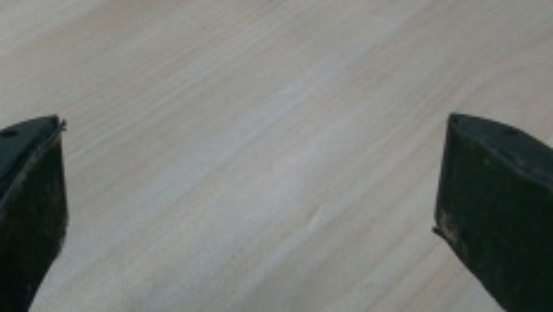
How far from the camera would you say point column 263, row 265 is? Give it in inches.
It's about 5.3 inches away.
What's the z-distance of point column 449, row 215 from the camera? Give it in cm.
Roughly 10.1 centimeters from the viewpoint.
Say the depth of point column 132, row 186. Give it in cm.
Its depth is about 14.3 centimeters.
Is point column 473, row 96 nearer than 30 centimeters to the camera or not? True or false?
True
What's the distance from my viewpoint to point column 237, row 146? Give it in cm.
It's about 15.5 centimeters away.
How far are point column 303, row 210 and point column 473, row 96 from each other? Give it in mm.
roughly 75 millimeters
